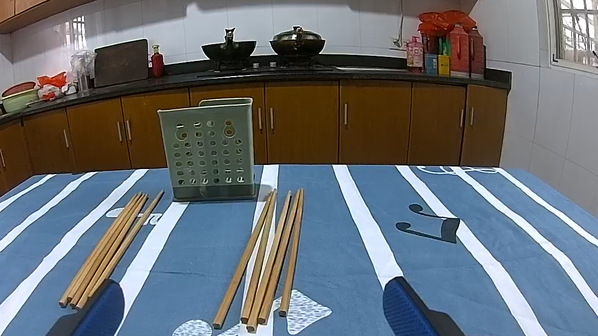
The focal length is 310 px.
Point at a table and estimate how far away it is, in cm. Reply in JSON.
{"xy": [485, 271], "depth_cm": 26.7}
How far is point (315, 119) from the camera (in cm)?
154.9
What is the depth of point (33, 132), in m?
1.56
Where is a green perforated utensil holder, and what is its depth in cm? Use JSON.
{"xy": [211, 149], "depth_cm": 43.9}
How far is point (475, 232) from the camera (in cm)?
33.8
